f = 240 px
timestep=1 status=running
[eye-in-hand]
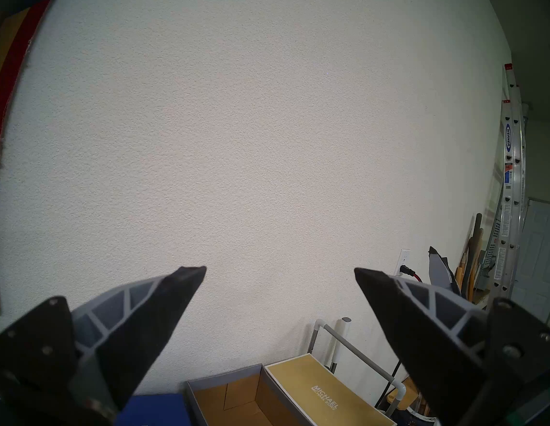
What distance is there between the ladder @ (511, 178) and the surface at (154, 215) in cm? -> ~213.2 centimetres.
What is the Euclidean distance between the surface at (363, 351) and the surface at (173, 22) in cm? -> ~116.8 centimetres.
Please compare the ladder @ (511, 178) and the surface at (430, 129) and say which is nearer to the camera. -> The surface at (430, 129).
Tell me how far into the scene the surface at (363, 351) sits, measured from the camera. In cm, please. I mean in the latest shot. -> ~89.3 centimetres.
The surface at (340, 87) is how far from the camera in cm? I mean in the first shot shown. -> ~54.0 centimetres.
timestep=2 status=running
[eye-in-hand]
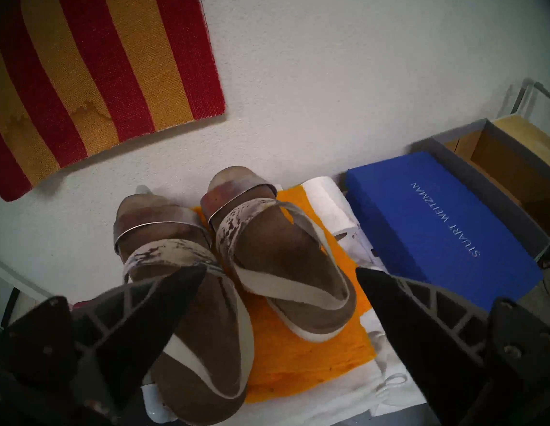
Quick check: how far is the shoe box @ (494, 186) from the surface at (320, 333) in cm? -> ~36.4 centimetres.
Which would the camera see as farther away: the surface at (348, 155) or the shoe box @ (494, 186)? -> The surface at (348, 155).
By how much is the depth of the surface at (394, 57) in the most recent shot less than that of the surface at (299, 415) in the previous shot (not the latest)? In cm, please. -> 7.3 centimetres.
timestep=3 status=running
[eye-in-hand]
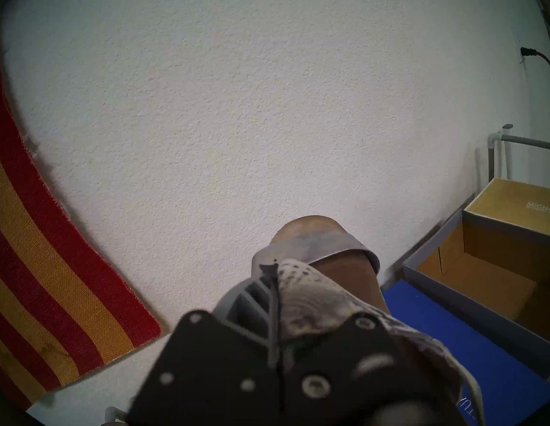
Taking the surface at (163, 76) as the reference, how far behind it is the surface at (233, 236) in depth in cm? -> ~8.4 centimetres.
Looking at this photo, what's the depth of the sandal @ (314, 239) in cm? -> ~17.2 centimetres.
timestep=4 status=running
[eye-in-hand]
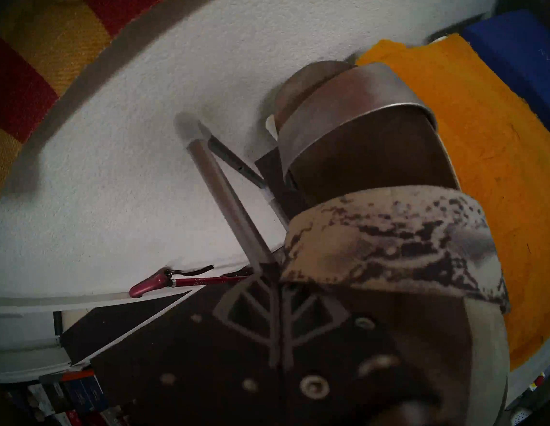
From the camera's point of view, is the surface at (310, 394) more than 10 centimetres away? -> No.
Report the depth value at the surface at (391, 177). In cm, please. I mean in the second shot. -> ~38.7 centimetres.
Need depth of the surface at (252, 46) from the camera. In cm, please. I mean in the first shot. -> ~40.9 centimetres.
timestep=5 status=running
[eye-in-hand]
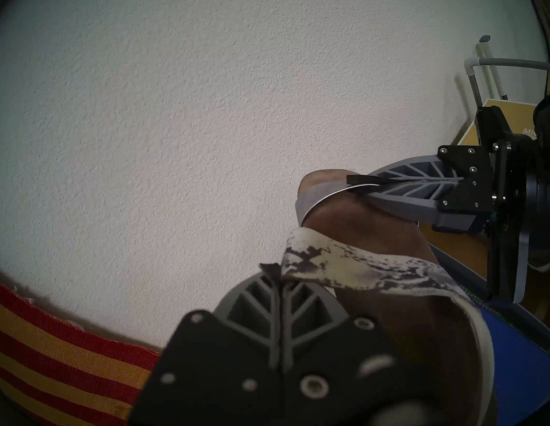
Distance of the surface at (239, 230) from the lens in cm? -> ~31.1 centimetres.
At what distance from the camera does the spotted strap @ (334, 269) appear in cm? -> ~11.3 centimetres.
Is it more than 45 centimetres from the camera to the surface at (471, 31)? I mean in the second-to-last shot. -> No.
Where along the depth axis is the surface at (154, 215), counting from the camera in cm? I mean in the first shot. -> ~39.1 centimetres.
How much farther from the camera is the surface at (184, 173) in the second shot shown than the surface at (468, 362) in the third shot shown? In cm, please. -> 15.1 centimetres.
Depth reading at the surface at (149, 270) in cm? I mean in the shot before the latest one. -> ~48.3 centimetres.
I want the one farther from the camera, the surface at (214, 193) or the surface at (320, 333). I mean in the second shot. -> The surface at (214, 193).
